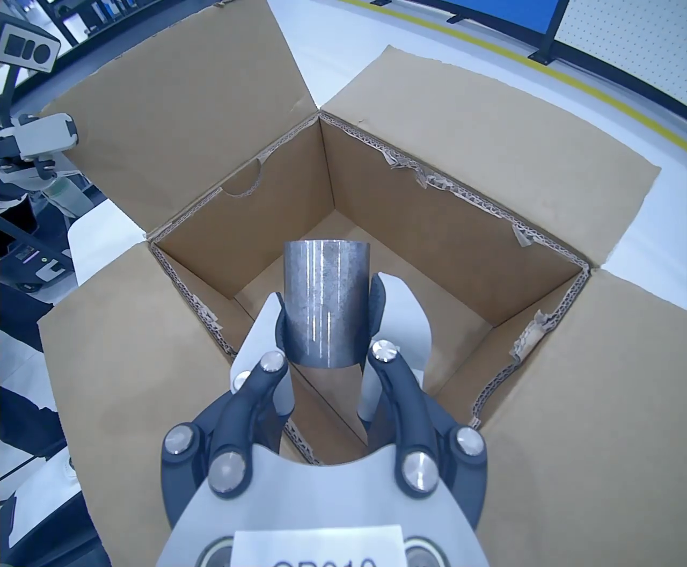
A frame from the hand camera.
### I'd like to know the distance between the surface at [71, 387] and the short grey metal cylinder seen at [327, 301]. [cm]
22.5 cm

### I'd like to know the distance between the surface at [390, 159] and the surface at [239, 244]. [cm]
21.0 cm

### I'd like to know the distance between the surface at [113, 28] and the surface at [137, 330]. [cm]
99.4 cm

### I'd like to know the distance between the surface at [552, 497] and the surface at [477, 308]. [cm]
21.9 cm

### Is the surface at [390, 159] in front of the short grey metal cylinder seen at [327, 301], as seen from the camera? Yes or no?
No

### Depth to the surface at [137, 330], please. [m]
0.203 m

